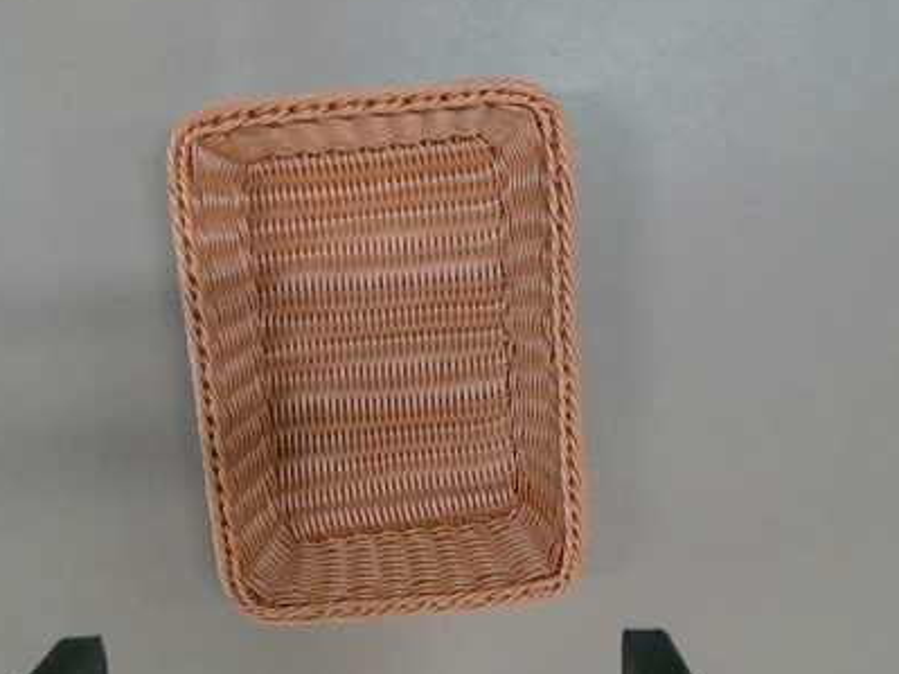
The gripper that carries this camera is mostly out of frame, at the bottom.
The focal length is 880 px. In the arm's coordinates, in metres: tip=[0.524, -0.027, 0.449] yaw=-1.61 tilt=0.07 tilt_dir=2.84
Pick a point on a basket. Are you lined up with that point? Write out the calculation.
Basket: pixel (377, 242)
Spot straight below the gripper: (413, 297)
Gap right in the image: about -0.024 m
Gap up in the image: about 0.039 m
Image right, in the arm's axes = (cos(yaw), sin(yaw)) = (cos(-1.61), sin(-1.61)) = (-0.039, -0.999)
Image up, in the arm's axes = (-sin(yaw), cos(yaw)) = (0.999, -0.039)
Move = gap right * image right + gap up * image up = -0.024 * (-0.039, -0.999) + 0.039 * (0.999, -0.039) = (0.040, 0.022) m
Goal = tip + move = (0.524, -0.027) + (0.040, 0.022) = (0.564, -0.005) m
Distance to move = sqrt(0.040^2 + 0.022^2) = 0.046 m
Lined up (within 0.02 m)? 0.046 >= 0.02, so no
